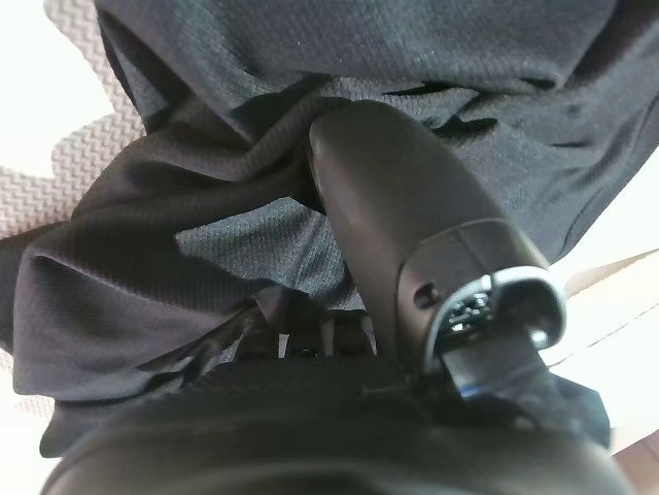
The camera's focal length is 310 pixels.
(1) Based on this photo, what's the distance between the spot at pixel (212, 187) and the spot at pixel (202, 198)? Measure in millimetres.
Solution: 5
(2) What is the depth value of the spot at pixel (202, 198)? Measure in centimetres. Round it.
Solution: 11
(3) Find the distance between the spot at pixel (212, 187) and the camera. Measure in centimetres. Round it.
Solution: 11
